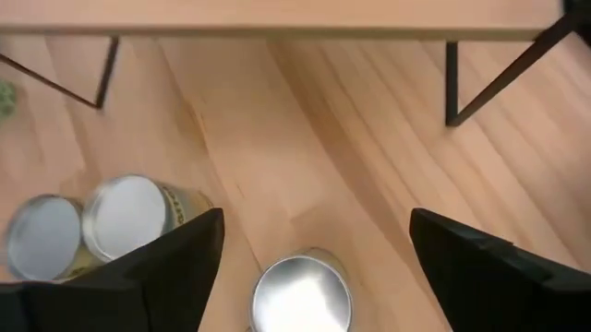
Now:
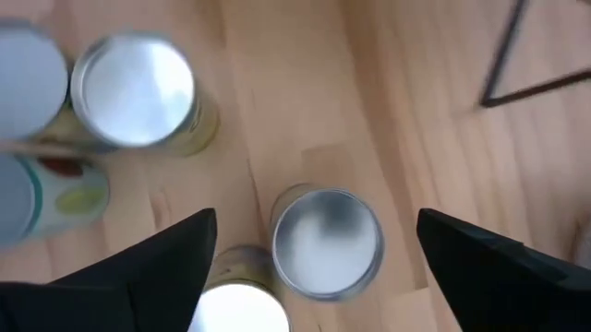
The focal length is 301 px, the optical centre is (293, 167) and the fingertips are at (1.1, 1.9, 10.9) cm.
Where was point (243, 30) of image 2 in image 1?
[219, 134]
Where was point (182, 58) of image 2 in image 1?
[151, 182]
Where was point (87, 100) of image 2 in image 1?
[98, 237]
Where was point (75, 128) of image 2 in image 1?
[94, 260]
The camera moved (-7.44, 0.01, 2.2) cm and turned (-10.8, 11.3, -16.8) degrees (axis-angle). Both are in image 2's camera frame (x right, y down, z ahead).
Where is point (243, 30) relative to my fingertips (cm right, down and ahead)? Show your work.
In image 1: (219, 134)
Lens distortion: small
Without the rotation = (219, 134) rotated by (10.8, -11.3, 16.8) degrees = (171, 39)
Disparity in x = 171 − 243 = -72 px
Pixels from centre = 171 − 293 = -122 px
Depth = (focal length × move right − pixels from centre × move ahead) ÷ disparity = (301 × (-7.44) − (-122) × 2.2) ÷ (-72) = (-2239.44 − (-268.4)) ÷ (-72) = -1971.04 ÷ (-72) = 27.4 cm
Right of the camera = (x − centre x) × depth ÷ focal length = (243 − 293) × 27.4 ÷ 301 = -4.6 cm
Down from the camera = (y − centre y) × depth ÷ focal length = (30 − 167) × 27.4 ÷ 301 = -12.5 cm
From the fingertips = (right, down, depth) − fingertips = (-4.6, -12.5, 27.4) − (1.1, 1.9, 10.9) = (-5.7, -14.4, 16.5) cm
Between the fingers? no
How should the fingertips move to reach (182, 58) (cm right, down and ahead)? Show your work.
In image 1: (151, 182)
Lens distortion: small
Without the rotation = (151, 182) rotated by (10.8, -11.3, 16.8) degrees = (77, 66)
Disparity in x = 77 − 182 = -105 px
Pixels from centre = 77 − 293 = -216 px
Depth = (focal length × move right − pixels from centre × move ahead) ÷ disparity = (301 × (-7.44) − (-216) × 2.2) ÷ (-105) = (-2239.44 − (-475.2)) ÷ (-105) = -1764.24 ÷ (-105) = 16.8 cm
Right of the camera = (x − centre x) × depth ÷ focal length = (182 − 293) × 16.8 ÷ 301 = -6.2 cm
Down from the camera = (y − centre y) × depth ÷ focal length = (58 − 167) × 16.8 ÷ 301 = -6.1 cm
From the fingertips = (right, down, depth) − fingertips = (-6.2, -6.1, 16.8) − (1.1, 1.9, 10.9) = (-7.3, -8.0, 5.9) cm
Between the fingers? no
